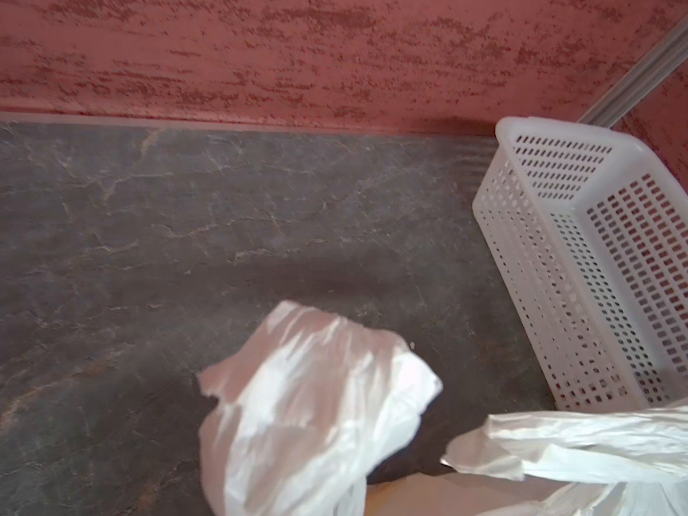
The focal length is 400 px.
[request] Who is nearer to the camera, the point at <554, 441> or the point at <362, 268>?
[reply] The point at <554, 441> is closer.
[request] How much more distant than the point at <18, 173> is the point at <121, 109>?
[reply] It's 0.085 m farther away.
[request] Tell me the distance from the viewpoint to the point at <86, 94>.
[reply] It's 0.405 m away.
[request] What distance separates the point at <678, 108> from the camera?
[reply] Close to 0.684 m.
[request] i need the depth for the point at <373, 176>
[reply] Close to 0.527 m.
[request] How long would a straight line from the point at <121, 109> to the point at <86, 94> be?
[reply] About 0.036 m, straight-line.
